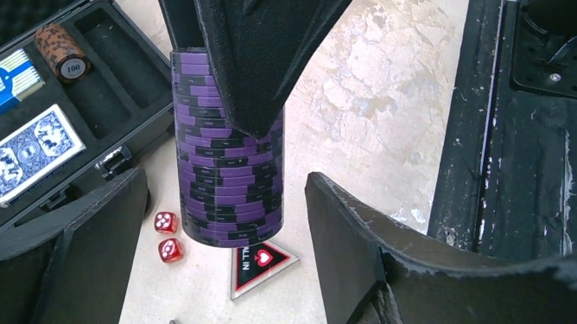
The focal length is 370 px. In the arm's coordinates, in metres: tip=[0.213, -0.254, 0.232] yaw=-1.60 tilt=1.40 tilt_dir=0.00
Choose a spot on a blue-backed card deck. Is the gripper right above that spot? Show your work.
Blue-backed card deck: at (41, 146)
Going straight down, the gripper lands at: (225, 179)
Error right in the picture ≈ -0.217 m
Error up in the picture ≈ 0.112 m
Picture right, in the arm's axes = (cos(yaw), sin(yaw)) = (cos(-1.60), sin(-1.60)) = (-0.029, -1.000)
Picture up, in the arm's axes = (-sin(yaw), cos(yaw)) = (1.000, -0.029)
Move = error right · picture right + error up · picture up = -0.217 · (-0.029, -1.000) + 0.112 · (1.000, -0.029) = (0.118, 0.214) m
Target = tip + move = (0.213, -0.254) + (0.118, 0.214) = (0.331, -0.040) m
Distance to move = √(0.118² + 0.214²) = 0.244 m
Lined up (within 0.02 m)? 0.244 ≥ 0.02, so no
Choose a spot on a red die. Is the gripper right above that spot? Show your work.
Red die: at (169, 248)
Going straight down, the gripper lands at: (225, 179)
Error right in the picture ≈ -0.094 m
Error up in the picture ≈ 0.022 m (measured in the arm's xy plane; from this camera angle, the point appears below the landing spot)
Picture right, in the arm's axes = (cos(yaw), sin(yaw)) = (cos(-1.60), sin(-1.60)) = (-0.029, -1.000)
Picture up, in the arm's axes = (-sin(yaw), cos(yaw)) = (1.000, -0.029)
Move = error right · picture right + error up · picture up = -0.094 · (-0.029, -1.000) + 0.022 · (1.000, -0.029) = (0.025, 0.093) m
Target = tip + move = (0.213, -0.254) + (0.025, 0.093) = (0.238, -0.161) m
Distance to move = √(0.025² + 0.093²) = 0.096 m
Lined up (within 0.02 m)? 0.096 ≥ 0.02, so no
